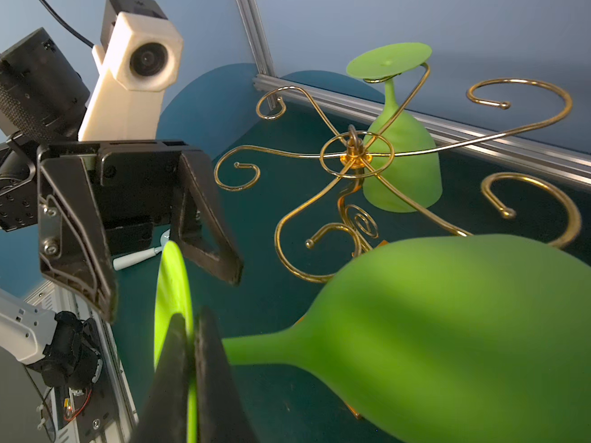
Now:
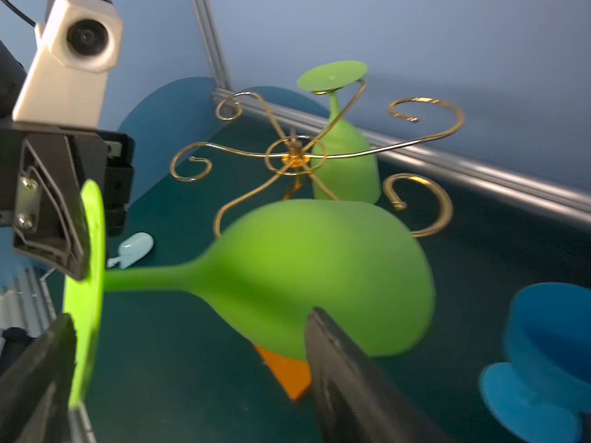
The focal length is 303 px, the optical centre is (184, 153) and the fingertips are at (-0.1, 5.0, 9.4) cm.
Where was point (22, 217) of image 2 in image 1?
[45, 241]
